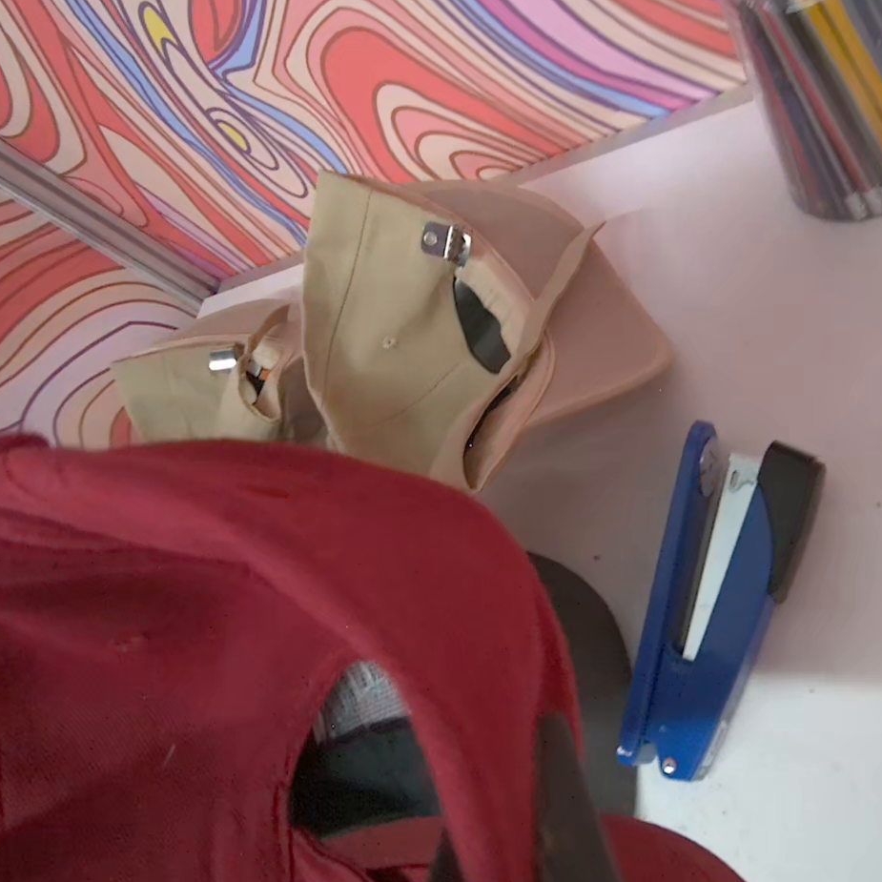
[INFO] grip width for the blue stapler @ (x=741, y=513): 5.2 cm
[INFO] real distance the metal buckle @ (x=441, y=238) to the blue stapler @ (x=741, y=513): 22.6 cm
